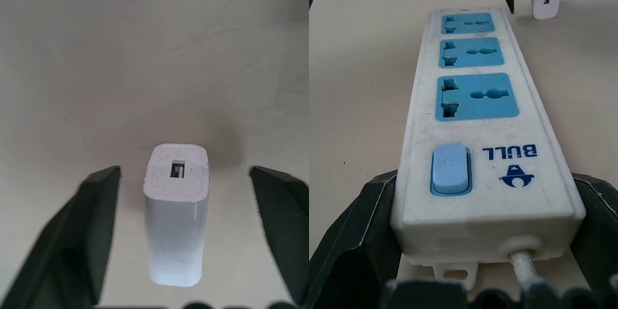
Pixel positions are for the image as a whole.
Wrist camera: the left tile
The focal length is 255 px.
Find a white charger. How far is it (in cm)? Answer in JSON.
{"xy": [176, 211], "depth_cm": 8.9}
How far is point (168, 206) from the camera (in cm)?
8.8
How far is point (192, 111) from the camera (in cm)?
10.5
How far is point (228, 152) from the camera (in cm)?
11.2
